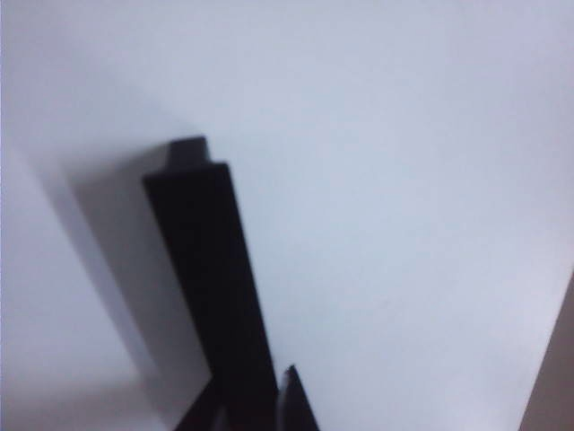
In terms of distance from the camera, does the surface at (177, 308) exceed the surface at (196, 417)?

Yes.

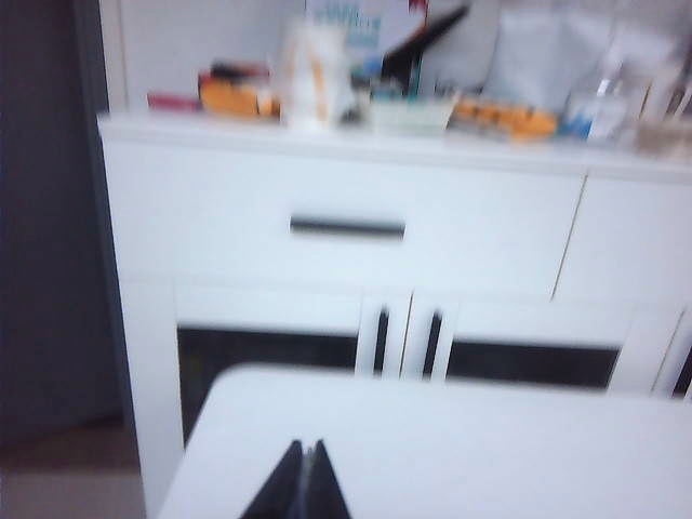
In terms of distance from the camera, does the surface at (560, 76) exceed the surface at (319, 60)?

Yes.

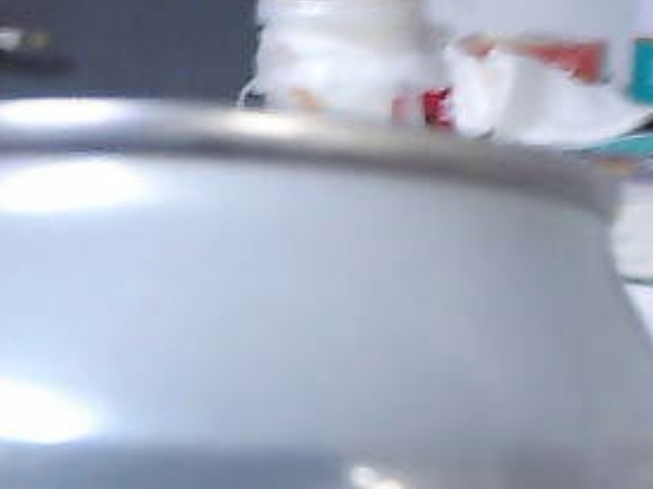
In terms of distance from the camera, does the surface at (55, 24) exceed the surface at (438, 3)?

Yes.

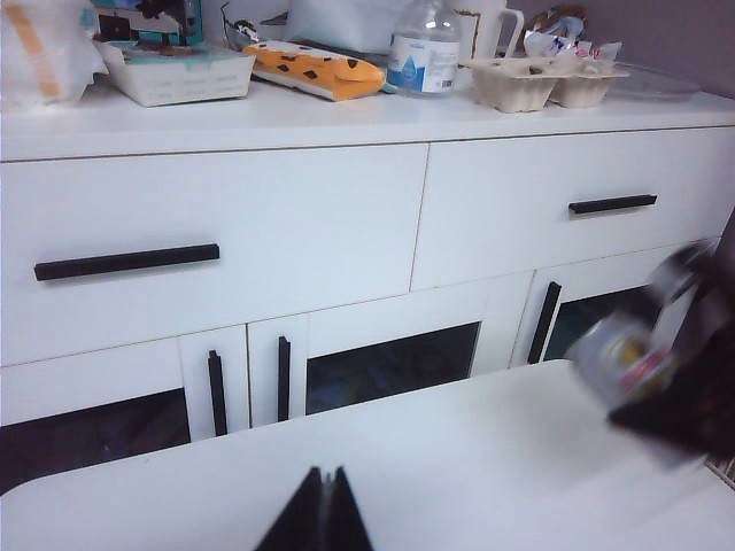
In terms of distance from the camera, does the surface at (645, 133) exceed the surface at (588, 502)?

Yes.

